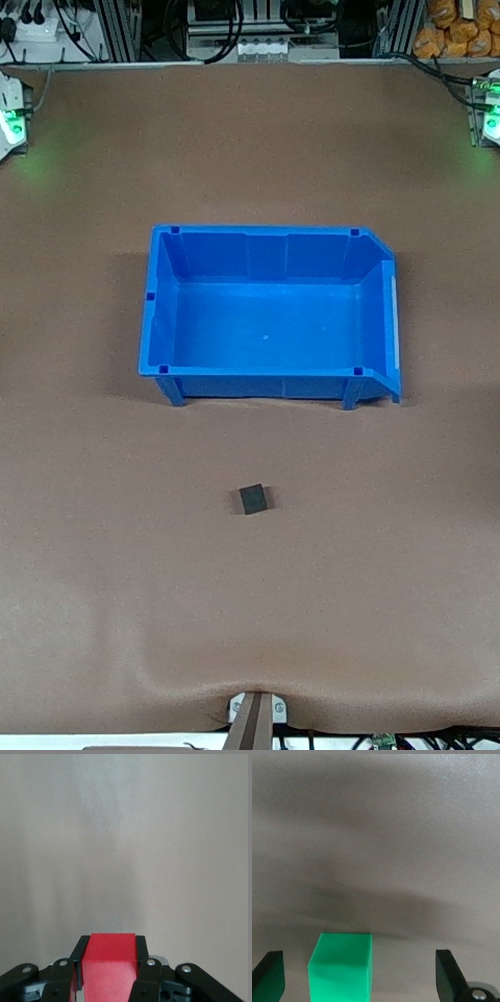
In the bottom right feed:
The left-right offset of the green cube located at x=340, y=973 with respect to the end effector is 1.1 centimetres left.
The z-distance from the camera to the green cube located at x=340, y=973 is 16.5 centimetres.
